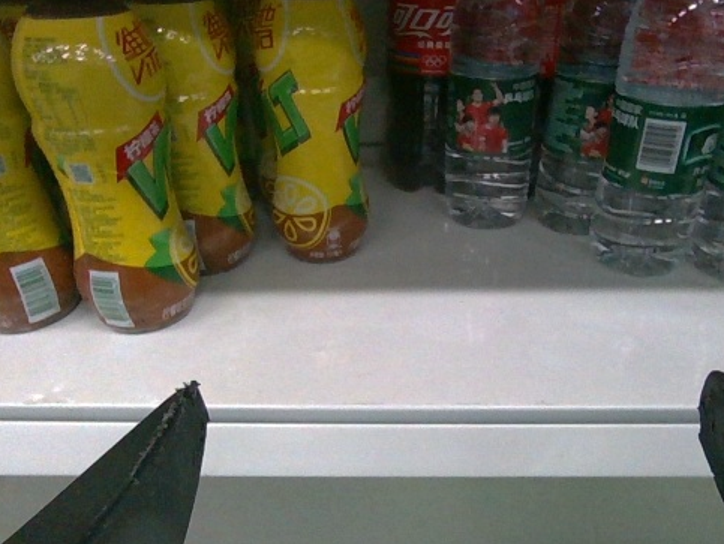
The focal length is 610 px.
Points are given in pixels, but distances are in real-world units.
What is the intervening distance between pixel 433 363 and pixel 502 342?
0.04 m

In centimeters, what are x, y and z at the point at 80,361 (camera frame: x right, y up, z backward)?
(-15.5, -5.0, -33.9)

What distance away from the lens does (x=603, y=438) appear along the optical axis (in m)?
0.29

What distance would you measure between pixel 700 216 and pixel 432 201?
20.9 cm

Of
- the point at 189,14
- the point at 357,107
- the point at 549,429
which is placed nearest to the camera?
the point at 549,429

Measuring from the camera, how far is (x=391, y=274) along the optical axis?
1.355 feet

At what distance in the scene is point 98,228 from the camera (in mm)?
323

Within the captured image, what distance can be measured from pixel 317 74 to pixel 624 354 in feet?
0.78

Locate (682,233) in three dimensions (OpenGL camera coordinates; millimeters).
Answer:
(211, 26, -386)

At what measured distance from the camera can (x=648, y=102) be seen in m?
0.35

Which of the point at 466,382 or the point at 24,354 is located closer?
the point at 466,382

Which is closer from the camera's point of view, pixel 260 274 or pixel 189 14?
pixel 189 14

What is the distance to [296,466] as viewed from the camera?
30.4cm

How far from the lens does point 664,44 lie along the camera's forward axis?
335mm

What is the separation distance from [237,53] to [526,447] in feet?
0.96

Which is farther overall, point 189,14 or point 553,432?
point 189,14

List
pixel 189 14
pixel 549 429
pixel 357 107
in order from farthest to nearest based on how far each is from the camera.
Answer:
pixel 357 107 > pixel 189 14 > pixel 549 429

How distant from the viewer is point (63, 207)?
358 mm

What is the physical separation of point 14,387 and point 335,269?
20.0cm

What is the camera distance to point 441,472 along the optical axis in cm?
30.2

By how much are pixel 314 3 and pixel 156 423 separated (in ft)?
1.01

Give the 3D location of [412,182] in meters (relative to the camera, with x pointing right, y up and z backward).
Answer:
(0.044, 0.079, -0.527)

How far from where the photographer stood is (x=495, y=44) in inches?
15.80
